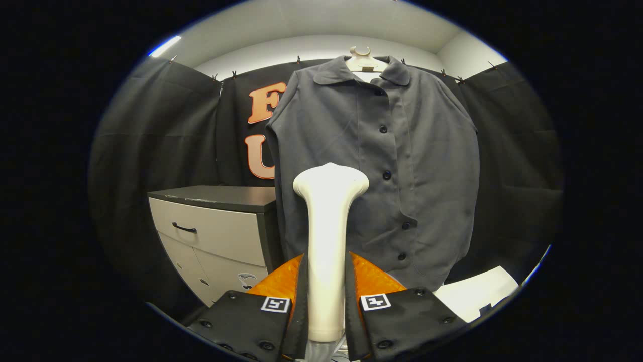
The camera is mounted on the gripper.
From the lens, the grey button-up shirt at (382,166) is about 0.28 metres away.
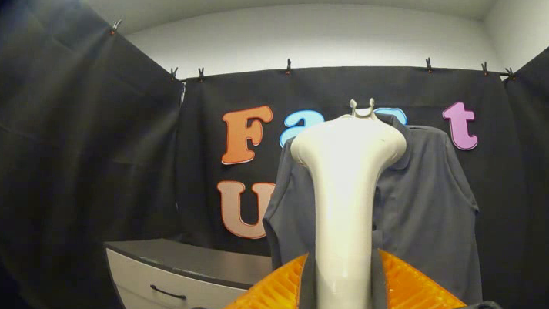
From the lens, the dark shirt at (428,208) is about 0.44 metres away.
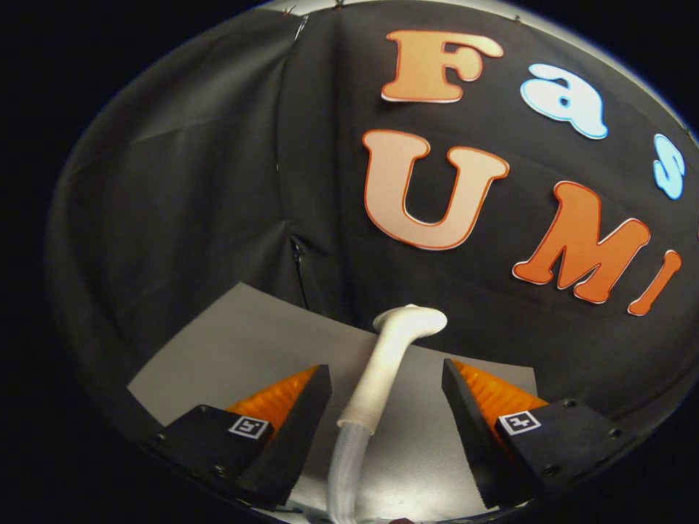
From the lens, the grey worktop at (242,342) is about 0.29 metres away.
